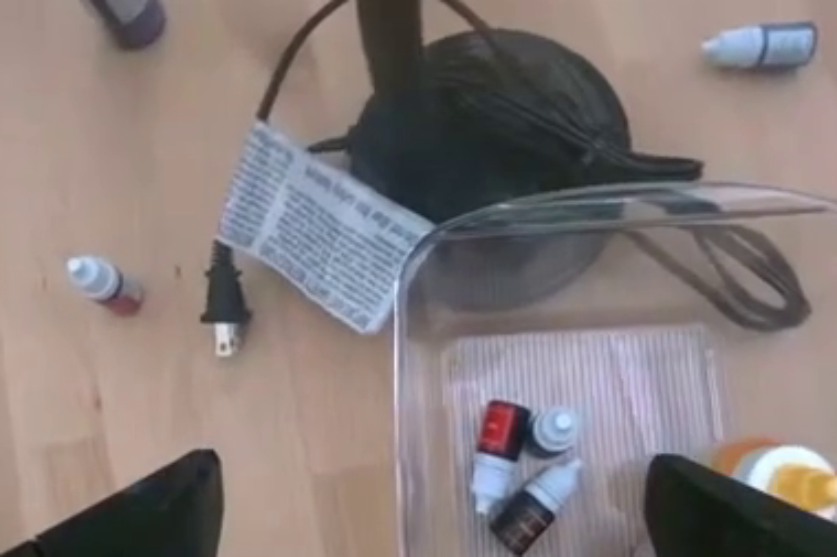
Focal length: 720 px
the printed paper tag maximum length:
8.5cm
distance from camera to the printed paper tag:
30.9cm
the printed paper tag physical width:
5.4cm
